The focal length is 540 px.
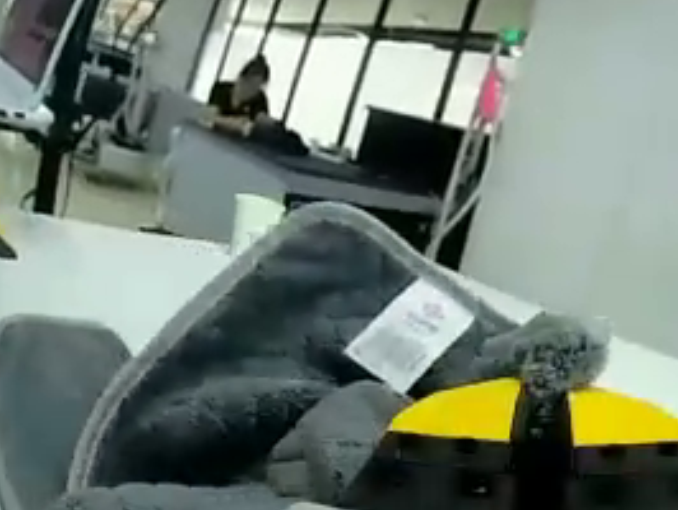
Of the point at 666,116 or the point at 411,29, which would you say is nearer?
the point at 666,116

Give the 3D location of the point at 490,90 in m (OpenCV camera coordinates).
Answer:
(0.752, -0.827, 2.544)

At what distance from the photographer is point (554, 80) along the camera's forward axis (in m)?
2.510

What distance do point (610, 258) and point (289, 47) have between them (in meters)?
4.429

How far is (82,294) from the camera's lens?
0.491 meters

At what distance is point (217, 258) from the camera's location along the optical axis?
0.742 m

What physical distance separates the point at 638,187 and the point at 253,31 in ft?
17.466

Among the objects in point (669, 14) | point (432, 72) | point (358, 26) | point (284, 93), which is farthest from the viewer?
point (284, 93)

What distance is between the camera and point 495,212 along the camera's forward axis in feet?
9.032

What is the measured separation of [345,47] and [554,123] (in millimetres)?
2897

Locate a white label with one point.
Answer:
(409, 330)

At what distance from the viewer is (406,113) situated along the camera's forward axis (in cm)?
418.9

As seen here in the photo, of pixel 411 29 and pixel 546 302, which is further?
pixel 411 29

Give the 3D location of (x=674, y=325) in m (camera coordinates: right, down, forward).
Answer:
(1.505, 0.392, 2.151)

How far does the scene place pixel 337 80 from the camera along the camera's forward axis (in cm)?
491.2

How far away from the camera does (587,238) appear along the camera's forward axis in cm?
244.4

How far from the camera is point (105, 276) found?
554 millimetres

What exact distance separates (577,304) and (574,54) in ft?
4.266
